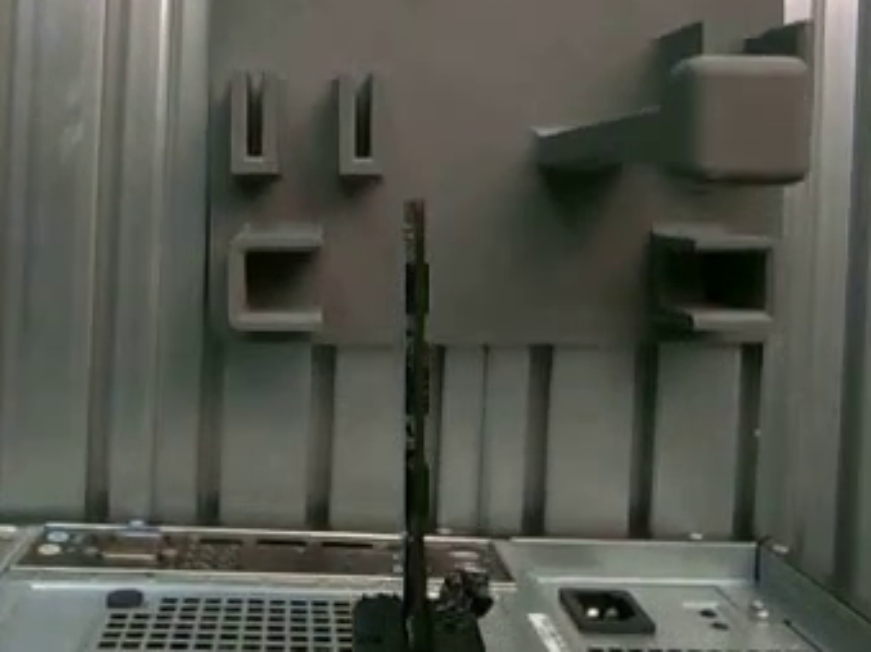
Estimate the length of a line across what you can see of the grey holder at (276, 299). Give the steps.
Real size ~ 3.3 cm
Opposite edges: (274, 227), (274, 332)
Size in pixels = 332 - 227 = 105 px
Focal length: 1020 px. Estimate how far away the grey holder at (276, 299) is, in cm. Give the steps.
Distance = focal length * real size / size in pixels = 1020 * 3.3 / 105 = 32.1 cm
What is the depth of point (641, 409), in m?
0.375
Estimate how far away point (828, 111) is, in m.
0.375
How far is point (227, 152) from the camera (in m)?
0.358
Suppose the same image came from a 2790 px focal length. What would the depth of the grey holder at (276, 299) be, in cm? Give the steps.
Distance = focal length * real size / size in pixels = 2790 * 3.3 / 105 = 87.7 cm
